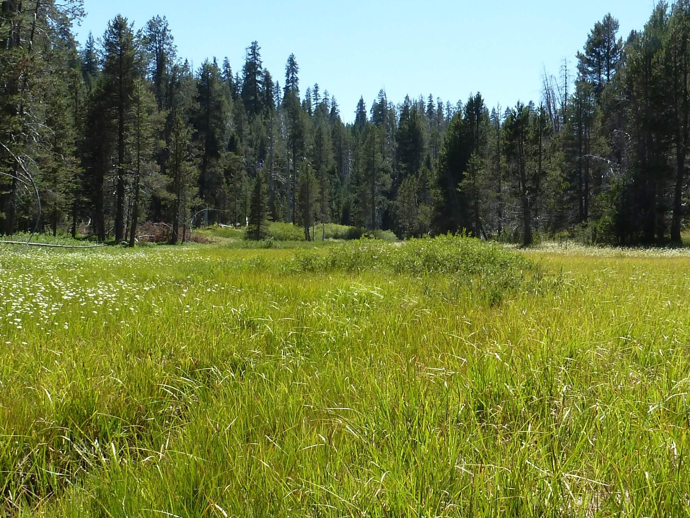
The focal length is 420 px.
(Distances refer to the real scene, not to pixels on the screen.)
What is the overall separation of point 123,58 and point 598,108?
41.6 meters

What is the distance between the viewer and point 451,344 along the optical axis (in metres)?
4.19

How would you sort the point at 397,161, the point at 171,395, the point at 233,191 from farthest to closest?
the point at 397,161 > the point at 233,191 > the point at 171,395

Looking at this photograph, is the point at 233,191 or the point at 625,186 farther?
the point at 233,191

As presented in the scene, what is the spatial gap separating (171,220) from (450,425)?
45.5m

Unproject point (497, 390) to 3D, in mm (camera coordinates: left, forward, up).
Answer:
(-1038, 2979, -891)

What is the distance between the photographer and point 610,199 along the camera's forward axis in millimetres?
34541

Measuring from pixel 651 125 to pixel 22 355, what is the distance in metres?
39.5

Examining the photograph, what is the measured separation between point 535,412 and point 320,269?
8715 millimetres

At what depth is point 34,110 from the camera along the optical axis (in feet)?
77.3

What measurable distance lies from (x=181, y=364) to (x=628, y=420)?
3.42 metres

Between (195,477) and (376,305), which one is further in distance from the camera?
(376,305)

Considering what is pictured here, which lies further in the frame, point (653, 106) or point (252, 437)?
point (653, 106)

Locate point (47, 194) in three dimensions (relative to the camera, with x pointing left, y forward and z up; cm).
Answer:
(1919, 2615, 414)

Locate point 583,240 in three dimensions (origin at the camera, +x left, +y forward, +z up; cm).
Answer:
(-2064, 3770, 171)

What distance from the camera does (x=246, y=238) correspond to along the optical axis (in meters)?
46.1

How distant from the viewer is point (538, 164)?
39.1 m

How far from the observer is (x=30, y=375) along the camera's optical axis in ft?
10.9

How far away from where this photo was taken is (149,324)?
4746 mm

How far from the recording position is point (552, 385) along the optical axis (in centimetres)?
304

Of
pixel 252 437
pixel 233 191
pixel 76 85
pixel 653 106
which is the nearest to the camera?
pixel 252 437

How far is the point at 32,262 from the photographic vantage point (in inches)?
448

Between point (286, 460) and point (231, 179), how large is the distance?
59167mm
